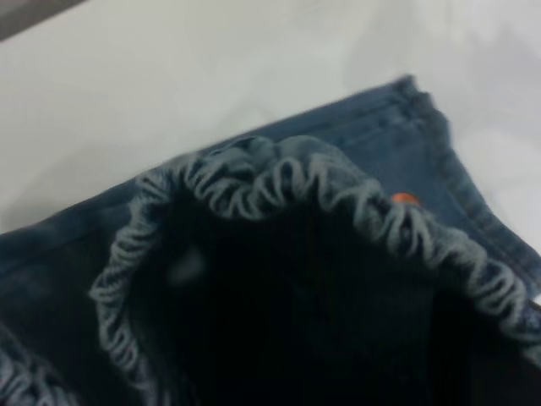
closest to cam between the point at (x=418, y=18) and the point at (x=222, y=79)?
the point at (x=222, y=79)
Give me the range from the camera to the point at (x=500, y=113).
approximately 409 millimeters
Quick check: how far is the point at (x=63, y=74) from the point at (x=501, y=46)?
approximately 333 millimeters
